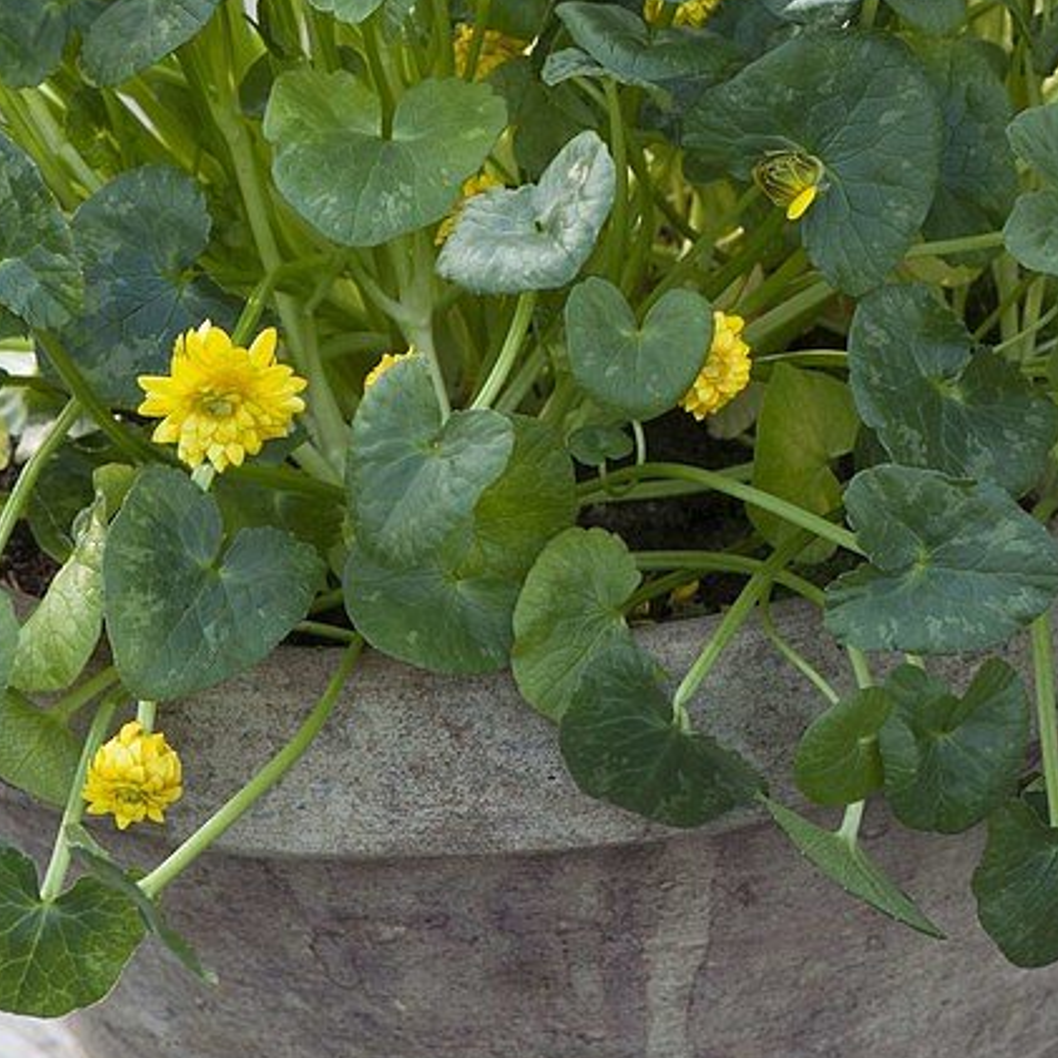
From the camera, how far is the heart-shaped leaf near (373, 159)? Tell me briefly.
About 96.3 cm from the camera.
Before the grasp: does the yellow flower near (222, 395) fit within a 5.5 cm grip aperture? Write 1 for yes and 0 for no.
1
To pick up the green leaf near (845, 144), how wide is it across? Tell me briefly.
Just about 4.6 cm.
the depth at the yellow flower near (222, 395)? Answer in a sentence.
Its depth is about 93.8 cm.
How far from the camera would you say the stone pot near (614, 1026) is? Tell me briefly.
101.3 cm.
